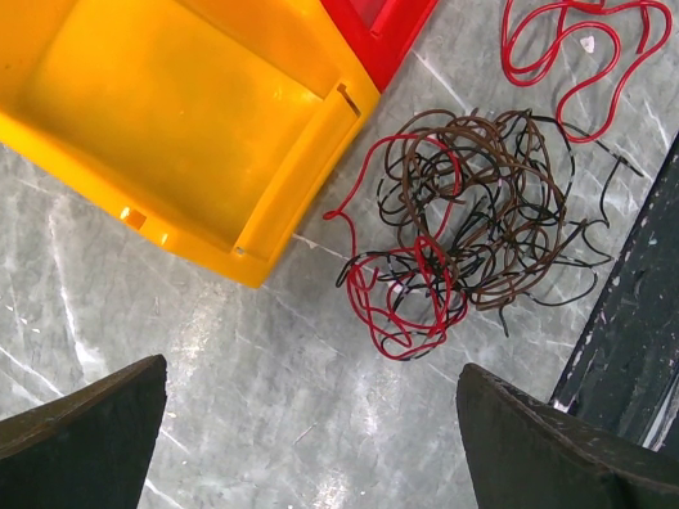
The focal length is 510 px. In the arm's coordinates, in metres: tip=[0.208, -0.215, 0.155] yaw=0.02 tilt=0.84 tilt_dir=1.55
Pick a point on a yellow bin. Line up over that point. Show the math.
Yellow bin: at (201, 118)
Spot straight below the gripper: (309, 330)
Error right in the image: about -0.062 m
Error up in the image: about 0.119 m
Image right, in the arm's axes = (cos(yaw), sin(yaw)) = (cos(0.02), sin(0.02)) = (1.000, 0.020)
Image up, in the arm's axes = (-sin(yaw), cos(yaw)) = (-0.020, 1.000)
Move = error right * image right + error up * image up = -0.062 * (1.000, 0.020) + 0.119 * (-0.020, 1.000) = (-0.064, 0.118) m
New position = tip + move = (0.208, -0.215) + (-0.064, 0.118) = (0.144, -0.097) m
Distance to move = sqrt((-0.064)^2 + 0.118^2) = 0.134 m
Lined up before moving (within 0.02 m)? 0.134 >= 0.02, so no
